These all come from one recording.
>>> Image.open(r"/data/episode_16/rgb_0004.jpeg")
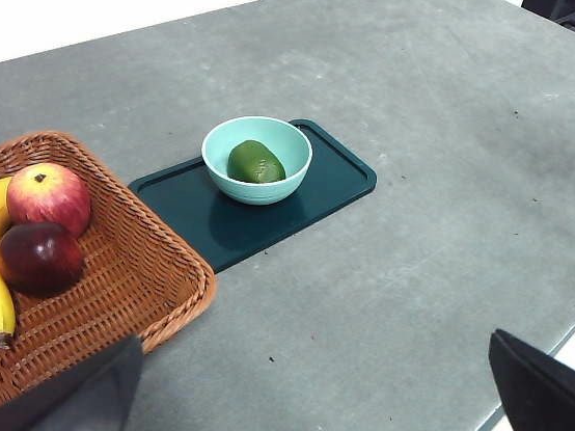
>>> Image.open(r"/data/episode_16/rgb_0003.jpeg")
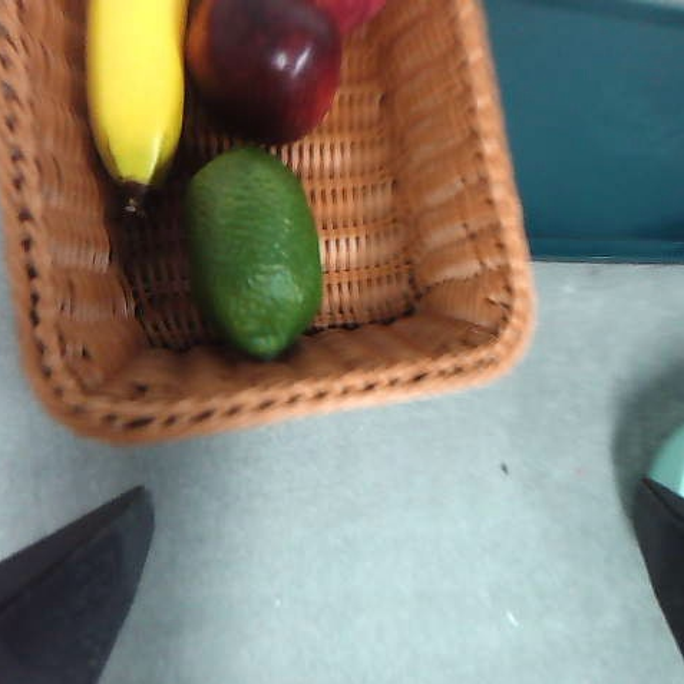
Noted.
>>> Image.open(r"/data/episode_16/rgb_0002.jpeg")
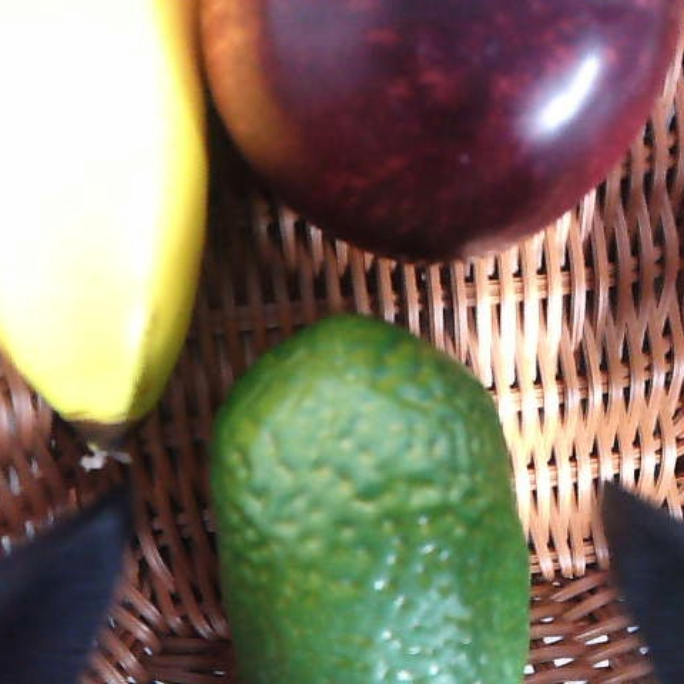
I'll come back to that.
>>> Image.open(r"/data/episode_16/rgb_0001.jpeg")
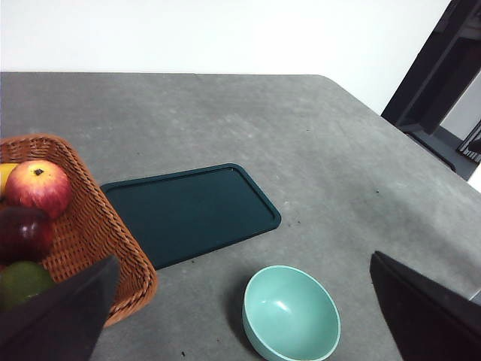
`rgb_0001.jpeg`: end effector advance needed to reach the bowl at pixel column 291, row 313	257mm.
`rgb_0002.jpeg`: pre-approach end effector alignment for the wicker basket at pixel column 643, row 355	64mm to the right, 15mm up.
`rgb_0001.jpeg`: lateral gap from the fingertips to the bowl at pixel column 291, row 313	58mm to the right.
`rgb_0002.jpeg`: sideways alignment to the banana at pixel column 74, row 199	45mm to the left.
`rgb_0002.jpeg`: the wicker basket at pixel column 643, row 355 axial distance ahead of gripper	37mm.
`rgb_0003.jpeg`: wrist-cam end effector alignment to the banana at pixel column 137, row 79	103mm to the left, 79mm up.
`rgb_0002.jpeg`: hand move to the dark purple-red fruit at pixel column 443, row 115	8mm to the right, 69mm up, 21mm back.
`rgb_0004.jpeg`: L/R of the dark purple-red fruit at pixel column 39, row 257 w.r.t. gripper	Left.
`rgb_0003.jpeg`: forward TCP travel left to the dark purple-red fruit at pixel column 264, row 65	172mm.
